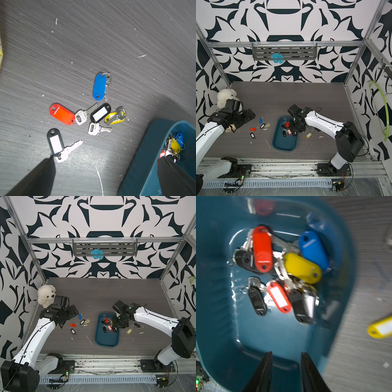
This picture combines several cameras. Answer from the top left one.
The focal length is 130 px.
Estimate the camera's range to the storage box at (139, 171). Answer in cm. Format: JSON
Answer:
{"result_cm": 25.7}
The storage box at (139, 171) is the target. How far do I shift sideways and vertically to align? Answer in cm. Format: JSON Positive means left and down.
Answer:
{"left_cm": -7.3, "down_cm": 15.9}
